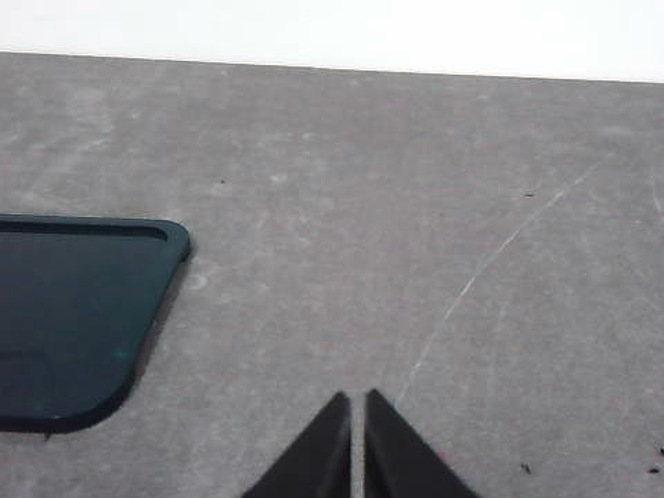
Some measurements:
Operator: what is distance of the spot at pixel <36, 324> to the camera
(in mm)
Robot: Looks like 313 mm.
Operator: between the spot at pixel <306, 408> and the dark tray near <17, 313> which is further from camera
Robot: The dark tray near <17, 313> is more distant.
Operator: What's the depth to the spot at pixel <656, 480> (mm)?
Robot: I'd estimate 246 mm.
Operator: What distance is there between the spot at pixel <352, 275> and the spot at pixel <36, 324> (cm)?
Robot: About 17 cm apart.
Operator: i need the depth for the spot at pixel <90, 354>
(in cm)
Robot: 29 cm from the camera.
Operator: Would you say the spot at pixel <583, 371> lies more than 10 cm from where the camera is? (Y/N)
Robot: Y
